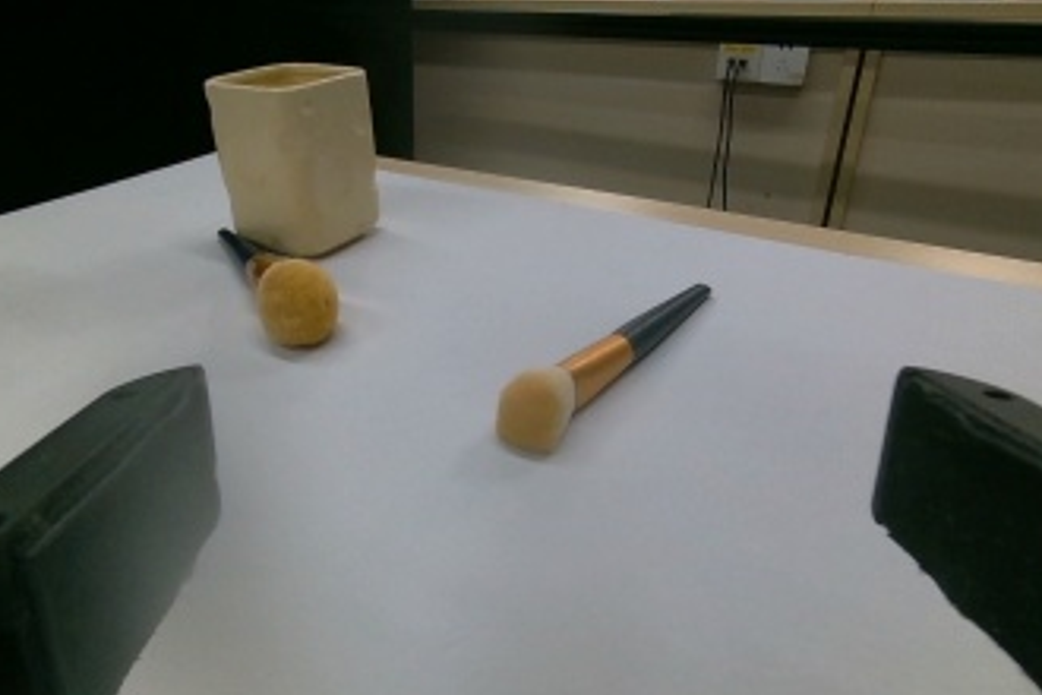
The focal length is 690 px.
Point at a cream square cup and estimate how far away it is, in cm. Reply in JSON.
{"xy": [288, 112], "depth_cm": 39.6}
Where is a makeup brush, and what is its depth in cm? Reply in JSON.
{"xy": [295, 289], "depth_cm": 33.8}
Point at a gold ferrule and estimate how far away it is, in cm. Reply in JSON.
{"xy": [601, 361], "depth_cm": 29.9}
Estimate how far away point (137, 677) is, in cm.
19.2
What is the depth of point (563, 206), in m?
0.523
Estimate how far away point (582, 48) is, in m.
1.525
